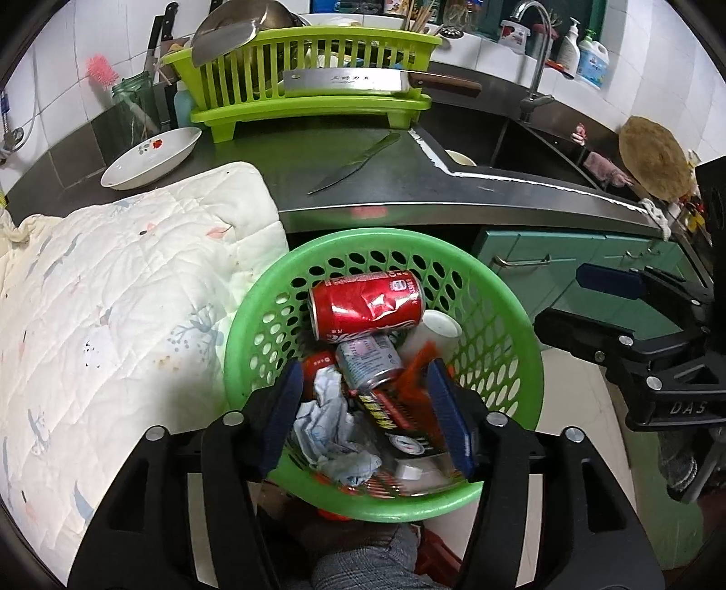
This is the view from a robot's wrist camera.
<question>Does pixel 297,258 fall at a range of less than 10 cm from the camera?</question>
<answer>nope</answer>
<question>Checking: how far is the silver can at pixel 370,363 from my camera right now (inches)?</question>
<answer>11.1 in</answer>
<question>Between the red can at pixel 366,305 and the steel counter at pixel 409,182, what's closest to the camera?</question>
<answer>the red can</answer>
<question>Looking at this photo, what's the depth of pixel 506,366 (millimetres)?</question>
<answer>249 mm</answer>
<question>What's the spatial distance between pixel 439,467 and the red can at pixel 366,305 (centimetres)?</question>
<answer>15.7 cm</answer>
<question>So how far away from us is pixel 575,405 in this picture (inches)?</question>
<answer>32.6 in</answer>
